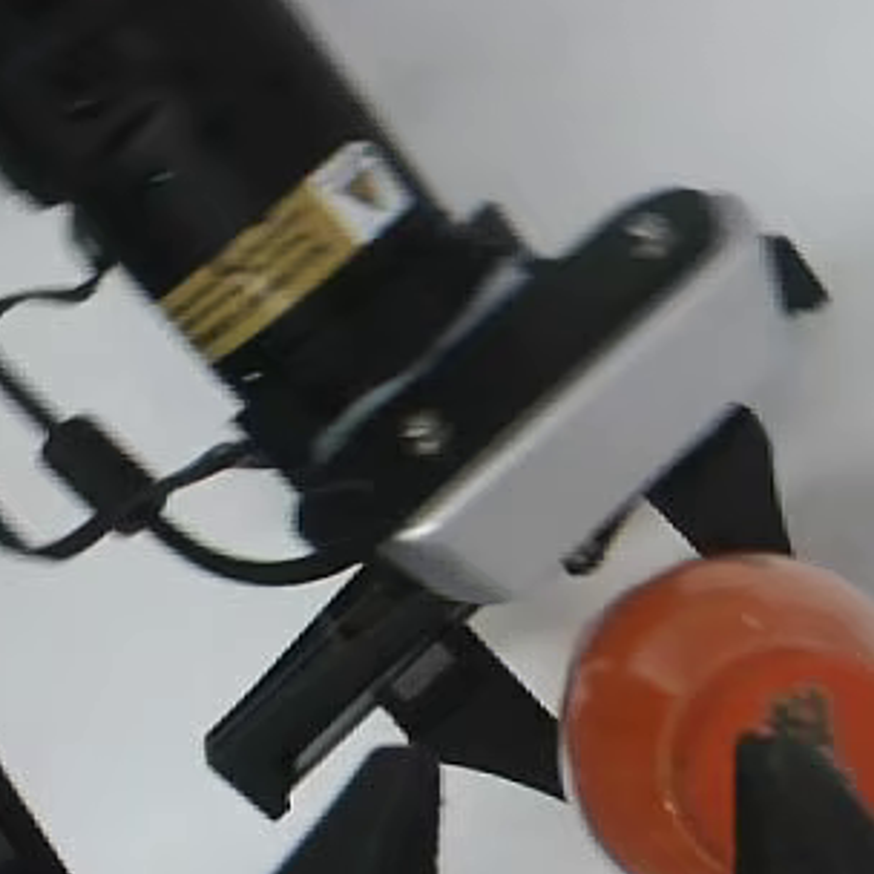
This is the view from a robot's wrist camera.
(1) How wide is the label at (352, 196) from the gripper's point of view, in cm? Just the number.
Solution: 1.4
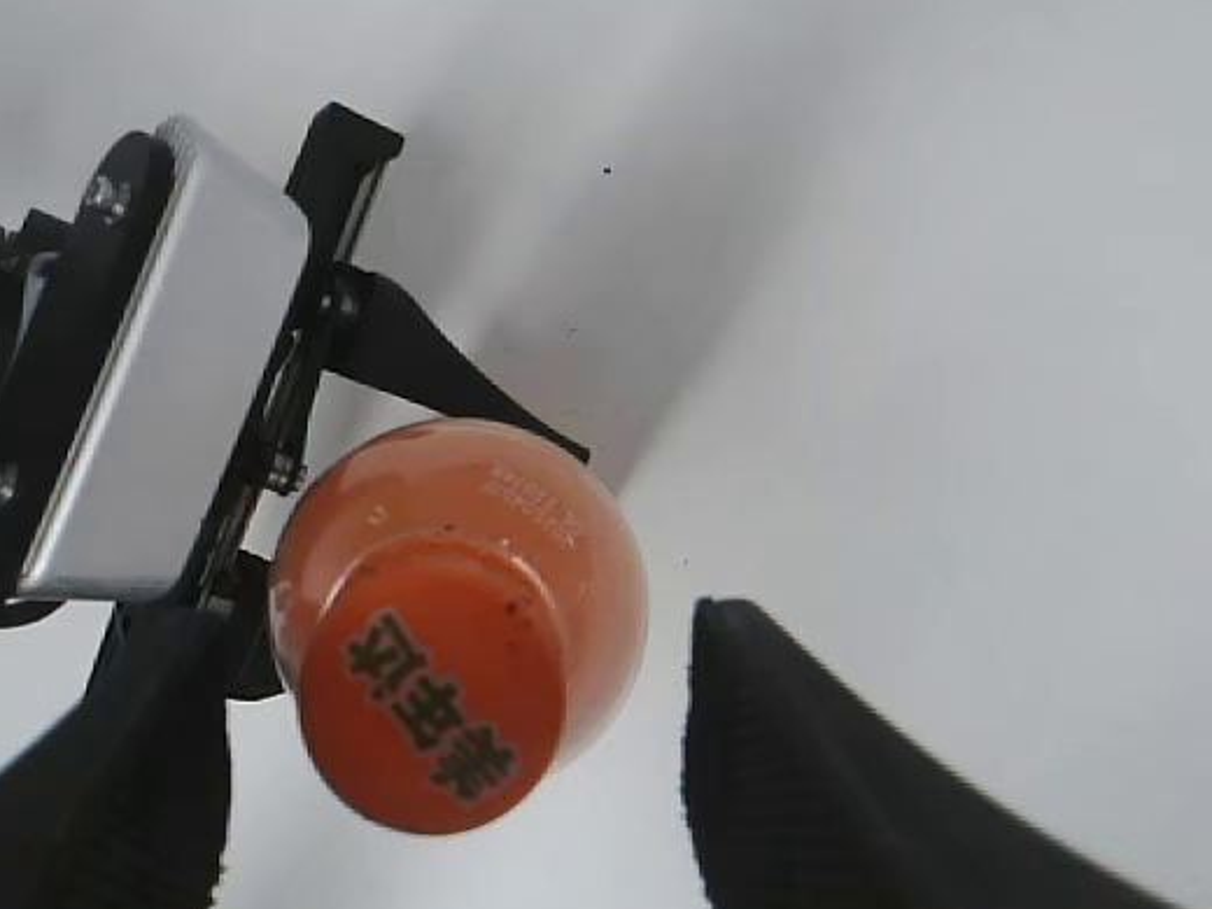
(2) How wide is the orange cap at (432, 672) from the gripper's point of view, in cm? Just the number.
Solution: 3.0
